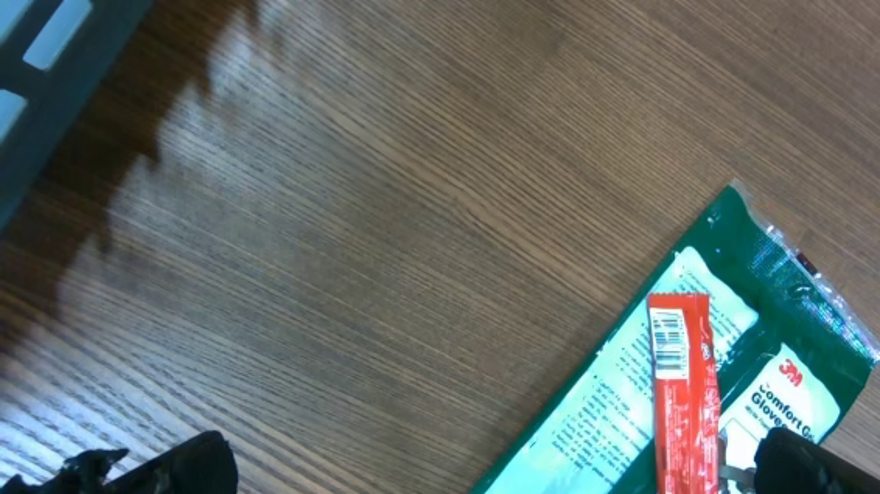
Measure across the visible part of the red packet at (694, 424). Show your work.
Actual span ≈ 2.8 cm
Edges: (656, 427), (718, 423)
Span in pixels = √((718 − 656)² + (427 − 423)²) = 62 px
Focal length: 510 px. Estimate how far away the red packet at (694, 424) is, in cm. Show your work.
Depth = focal length × actual span ÷ span in pixels = 510 × 2.8 ÷ 62 = 23.0 cm
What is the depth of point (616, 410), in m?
0.236
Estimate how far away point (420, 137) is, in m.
0.226
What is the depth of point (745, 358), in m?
0.249
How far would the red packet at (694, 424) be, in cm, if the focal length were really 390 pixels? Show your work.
Depth = focal length × actual span ÷ span in pixels = 390 × 2.8 ÷ 62 = 17.6 cm
